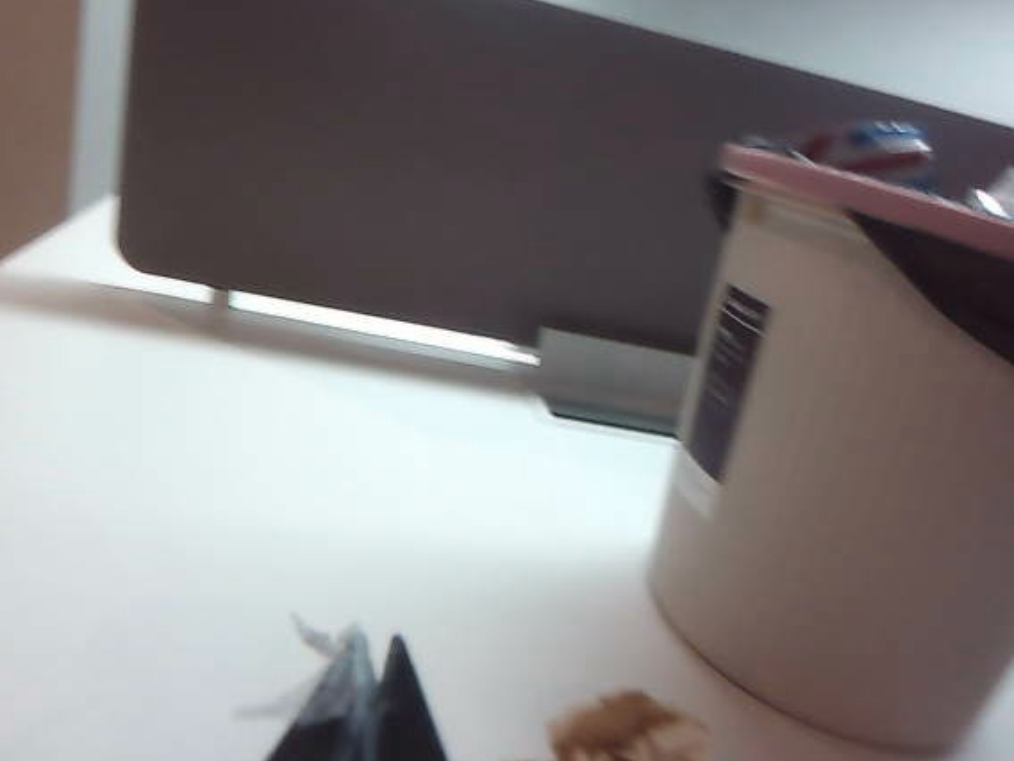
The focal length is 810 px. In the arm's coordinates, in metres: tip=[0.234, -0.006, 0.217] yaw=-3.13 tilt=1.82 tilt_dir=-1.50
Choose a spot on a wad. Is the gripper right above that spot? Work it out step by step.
Wad: pixel (631, 738)
Where the gripper would land: below the image
Offset right in the image ≈ 0.116 m
Offset up in the image ≈ 0.197 m
Image right, in the arm's axes = (cos(yaw), sin(yaw)) = (cos(-3.13), sin(-3.13)) = (-1.000, -0.012)
Image up, in the arm's axes = (-sin(yaw), cos(yaw)) = (0.012, -1.000)
Move = offset right * image right + offset up * image up = 0.116 * (-1.000, -0.012) + 0.197 * (0.012, -1.000) = (-0.114, -0.198) m
Goal = tip + move = (0.234, -0.006) + (-0.114, -0.198) = (0.120, -0.204) m
Distance to move = sqrt((-0.114)^2 + (-0.198)^2) = 0.228 m
Lined up (within 0.02 m)? 0.228 >= 0.02, so no
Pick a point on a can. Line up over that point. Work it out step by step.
Can: pixel (854, 520)
Where the gripper would land: below the image
Offset right in the image ≈ 0.211 m
Offset up in the image ≈ 0.264 m
Image right, in the arm's axes = (cos(yaw), sin(yaw)) = (cos(-3.13), sin(-3.13)) = (-1.000, -0.012)
Image up, in the arm's axes = (-sin(yaw), cos(yaw)) = (0.012, -1.000)
Move = offset right * image right + offset up * image up = 0.211 * (-1.000, -0.012) + 0.264 * (0.012, -1.000) = (-0.208, -0.267) m
Goal = tip + move = (0.234, -0.006) + (-0.208, -0.267) = (0.026, -0.273) m
Distance to move = sqrt((-0.208)^2 + (-0.267)^2) = 0.338 m
Lined up to begin with (within 0.02 m)? 0.338 >= 0.02, so no
